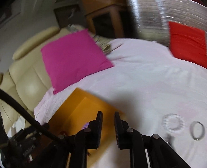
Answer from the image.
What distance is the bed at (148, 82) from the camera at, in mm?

The estimated depth of the bed at (148, 82) from the camera is 315mm.

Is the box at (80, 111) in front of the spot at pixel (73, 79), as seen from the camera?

Yes.

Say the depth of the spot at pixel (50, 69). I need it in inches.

Relative to the camera, the spot at pixel (50, 69) sits at a depth of 16.7in.

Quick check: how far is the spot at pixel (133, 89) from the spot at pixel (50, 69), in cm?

The spot at pixel (133, 89) and the spot at pixel (50, 69) are 44.6cm apart.

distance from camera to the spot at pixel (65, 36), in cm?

The range from the camera to the spot at pixel (65, 36) is 48.1cm.

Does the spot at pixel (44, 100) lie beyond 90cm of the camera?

No.

